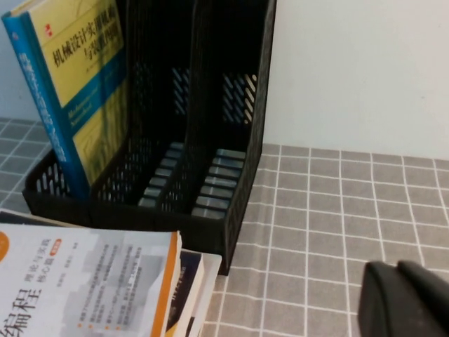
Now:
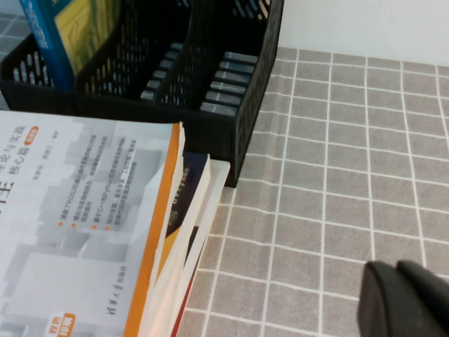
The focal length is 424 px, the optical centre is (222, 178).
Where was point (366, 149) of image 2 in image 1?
[342, 236]
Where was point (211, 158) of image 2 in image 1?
[205, 254]
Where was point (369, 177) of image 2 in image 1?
[345, 262]
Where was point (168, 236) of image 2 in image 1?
[168, 330]
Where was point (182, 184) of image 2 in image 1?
[179, 281]
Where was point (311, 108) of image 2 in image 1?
[293, 199]
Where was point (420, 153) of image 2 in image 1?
[390, 238]
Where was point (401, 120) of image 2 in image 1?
[372, 208]
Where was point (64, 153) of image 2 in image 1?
[82, 262]
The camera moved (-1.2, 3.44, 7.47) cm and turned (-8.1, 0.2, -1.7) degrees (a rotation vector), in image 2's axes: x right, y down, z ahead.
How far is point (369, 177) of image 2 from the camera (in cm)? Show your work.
Match in image 1: (345, 262)
Lens distortion: small
Corrected for the turn = (345, 262) rotated by (8.1, -0.2, 1.7) degrees = (340, 204)
Shift in x = 340 - 369 = -29 px
Pixels from centre = 340 - 222 = 118 px
Depth = (focal length × move right - pixels from centre × move ahead) / shift = (424 × (-1.2) - 118 × 7.47) / (-29) = (-508.8 - 881.46) / (-29) = -1390.26 / (-29) = 47.9 cm
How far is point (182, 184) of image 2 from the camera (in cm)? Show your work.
Match in image 1: (179, 281)
Lens distortion: small
Corrected for the turn = (179, 281) rotated by (8.1, -0.2, 1.7) degrees = (176, 218)
Shift in y = 218 - 184 = 34 px
Pixels from centre = 218 - 178 = 40 px
Depth = (focal length × move down - pixels from centre × move ahead) / shift = (424 × 3.44 - 40 × 7.47) / 34 = (1458.56 - 298.8) / 34 = 1159.76 / 34 = 34.1 cm
